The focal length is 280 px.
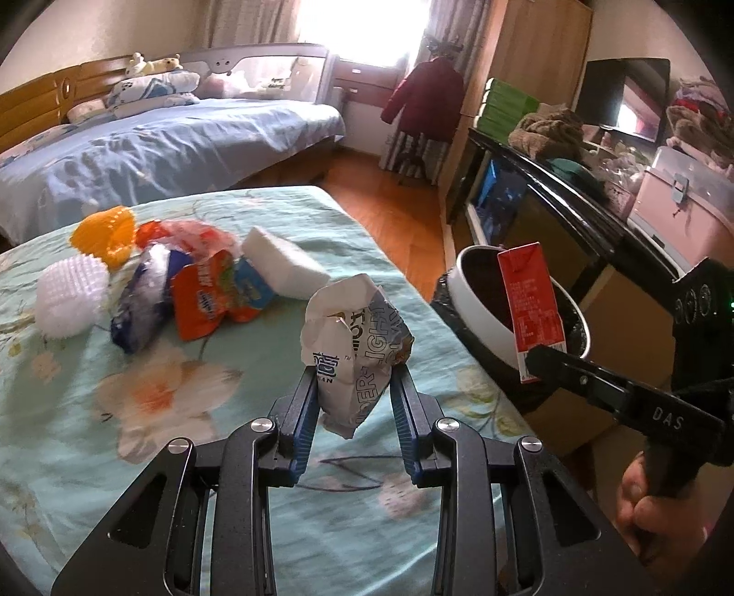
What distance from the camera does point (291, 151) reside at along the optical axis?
1083 millimetres

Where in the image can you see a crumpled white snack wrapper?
(355,339)

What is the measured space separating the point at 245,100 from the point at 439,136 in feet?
4.696

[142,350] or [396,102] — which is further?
[396,102]

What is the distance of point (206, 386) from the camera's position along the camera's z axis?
168 millimetres

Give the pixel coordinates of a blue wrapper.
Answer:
(142, 303)

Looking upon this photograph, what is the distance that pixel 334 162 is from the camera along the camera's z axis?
2170 millimetres

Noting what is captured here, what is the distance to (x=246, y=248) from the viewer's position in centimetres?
23.8

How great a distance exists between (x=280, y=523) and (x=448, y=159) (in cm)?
231.5

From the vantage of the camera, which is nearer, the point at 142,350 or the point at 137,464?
the point at 137,464

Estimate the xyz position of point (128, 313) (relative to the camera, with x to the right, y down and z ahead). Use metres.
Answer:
(-0.161, 0.009, 0.156)

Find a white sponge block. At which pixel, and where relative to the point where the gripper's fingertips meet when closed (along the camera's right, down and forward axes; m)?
[284, 262], offset (-0.052, -0.065, 0.078)

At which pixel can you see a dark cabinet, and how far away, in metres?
(573,193), 0.356 metres

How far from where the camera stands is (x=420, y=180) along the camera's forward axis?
2.315 m

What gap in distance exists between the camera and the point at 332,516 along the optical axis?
4.94 inches

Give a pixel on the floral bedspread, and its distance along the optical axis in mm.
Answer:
(157, 401), 148 mm

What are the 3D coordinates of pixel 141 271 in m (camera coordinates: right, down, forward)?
(-0.163, -0.023, 0.172)

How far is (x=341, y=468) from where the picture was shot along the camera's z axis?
14.9 cm

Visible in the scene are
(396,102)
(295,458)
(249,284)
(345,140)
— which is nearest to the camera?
(295,458)

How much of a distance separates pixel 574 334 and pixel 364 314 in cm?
33.5

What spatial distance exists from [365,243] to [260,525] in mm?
319

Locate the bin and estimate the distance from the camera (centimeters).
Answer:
(477, 312), 25.0 centimeters

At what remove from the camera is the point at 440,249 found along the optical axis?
1430 millimetres
